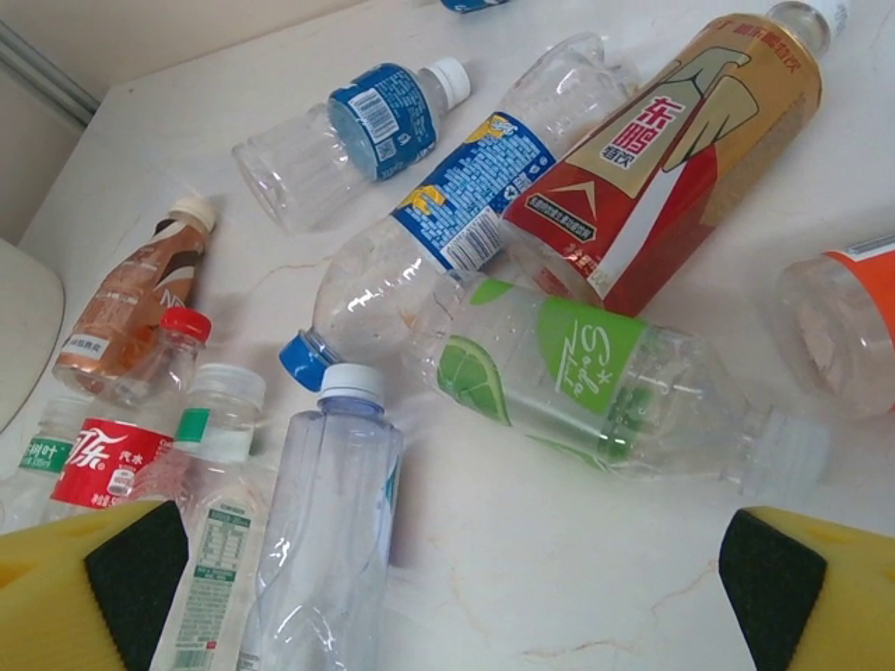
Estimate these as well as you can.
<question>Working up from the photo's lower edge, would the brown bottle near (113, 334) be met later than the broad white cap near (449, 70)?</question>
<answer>no</answer>
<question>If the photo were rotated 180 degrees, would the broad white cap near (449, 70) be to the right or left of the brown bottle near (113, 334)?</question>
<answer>left</answer>
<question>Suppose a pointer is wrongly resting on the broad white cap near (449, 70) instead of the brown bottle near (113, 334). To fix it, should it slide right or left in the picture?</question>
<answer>left</answer>
